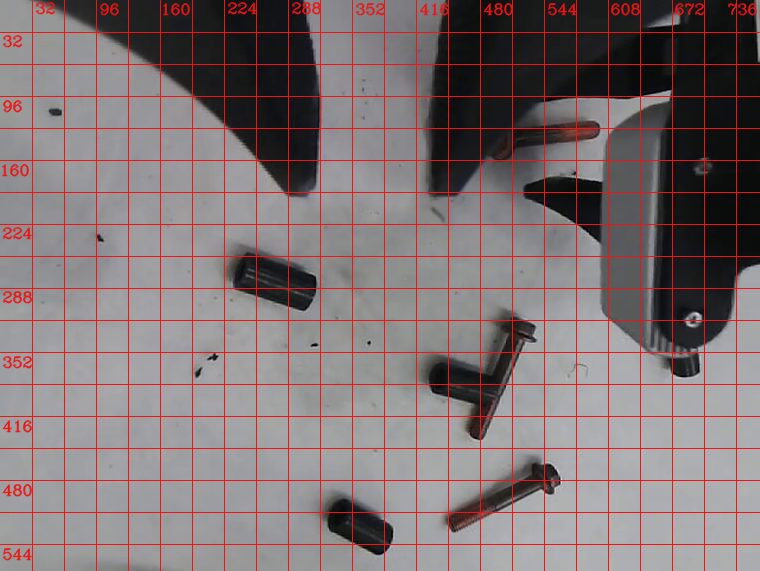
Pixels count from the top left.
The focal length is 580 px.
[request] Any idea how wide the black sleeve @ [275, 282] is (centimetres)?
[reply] Around 1.7 centimetres
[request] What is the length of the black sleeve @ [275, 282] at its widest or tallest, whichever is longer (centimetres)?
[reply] Around 3.8 centimetres
